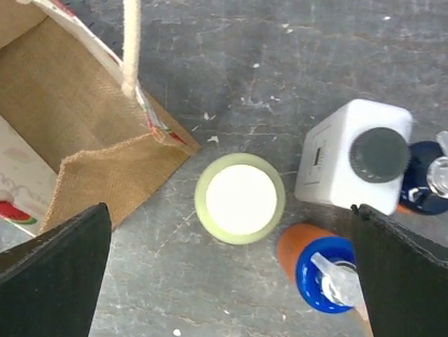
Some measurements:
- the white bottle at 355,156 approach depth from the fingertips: 9.4 centimeters.
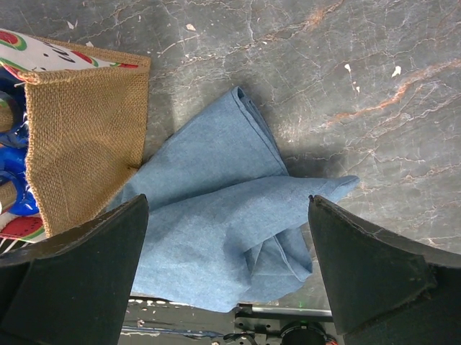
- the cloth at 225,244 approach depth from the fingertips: 3.5 centimeters.
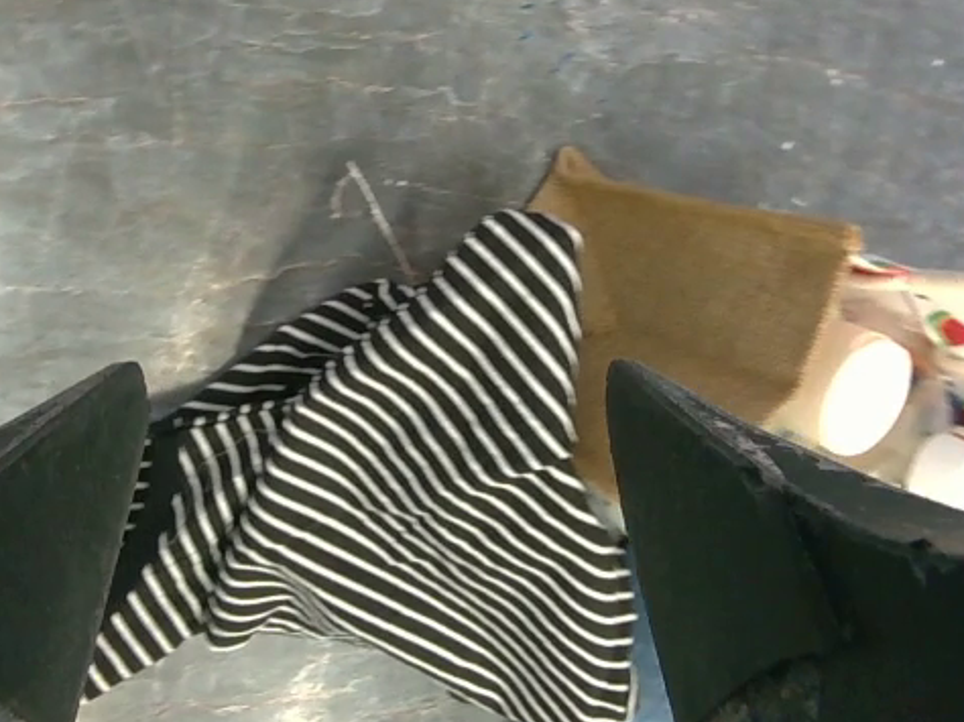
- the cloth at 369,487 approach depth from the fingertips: 5.8 centimeters.
